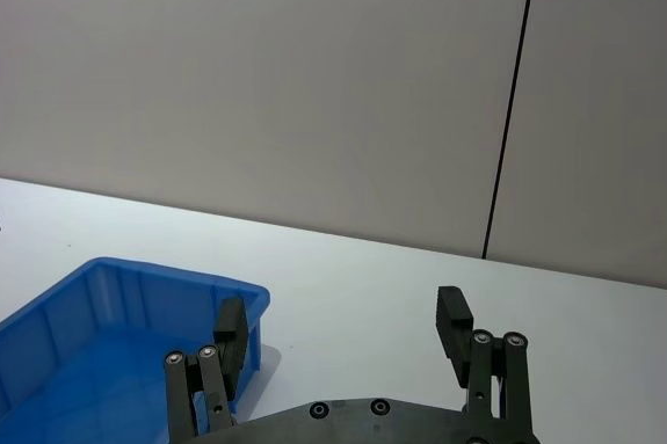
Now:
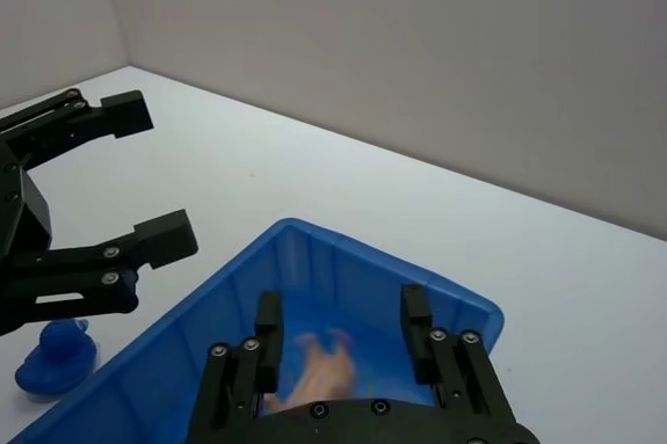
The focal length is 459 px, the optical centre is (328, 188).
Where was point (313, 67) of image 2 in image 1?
[127, 151]
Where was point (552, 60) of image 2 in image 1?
[306, 126]
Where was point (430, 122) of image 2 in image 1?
[231, 185]
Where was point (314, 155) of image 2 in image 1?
[132, 225]
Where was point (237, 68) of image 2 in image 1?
[53, 159]
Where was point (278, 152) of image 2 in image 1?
[97, 226]
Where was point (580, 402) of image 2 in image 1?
[342, 358]
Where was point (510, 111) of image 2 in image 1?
[287, 168]
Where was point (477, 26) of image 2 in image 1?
[251, 106]
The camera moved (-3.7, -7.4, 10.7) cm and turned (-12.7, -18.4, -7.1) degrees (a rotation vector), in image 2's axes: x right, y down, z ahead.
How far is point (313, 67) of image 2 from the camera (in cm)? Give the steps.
In image 1: (127, 151)
Lens distortion: small
Without the rotation = (127, 151) rotated by (12.7, 18.4, 7.1) degrees = (293, 37)
Parallax in y = 37 - 67 = -30 px
Pixels from centre = 37 - 188 = -151 px
Depth = (focal length * move down - pixels from centre * move ahead) / parallax = (459 * (-7.4) - (-151) * 10.7) / (-30) = (-3396.6 - (-1615.7)) / (-30) = -1780.9 / (-30) = 59.4 cm
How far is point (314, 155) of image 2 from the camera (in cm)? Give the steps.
In image 1: (132, 225)
Lens distortion: small
Without the rotation = (132, 225) rotated by (12.7, 18.4, 7.1) degrees = (292, 109)
Parallax in y = 109 - 155 = -46 px
Pixels from centre = 109 - 188 = -79 px
Depth = (focal length * move down - pixels from centre * move ahead) / parallax = (459 * (-7.4) - (-79) * 10.7) / (-46) = (-3396.6 - (-845.3)) / (-46) = -2551.3 / (-46) = 55.5 cm
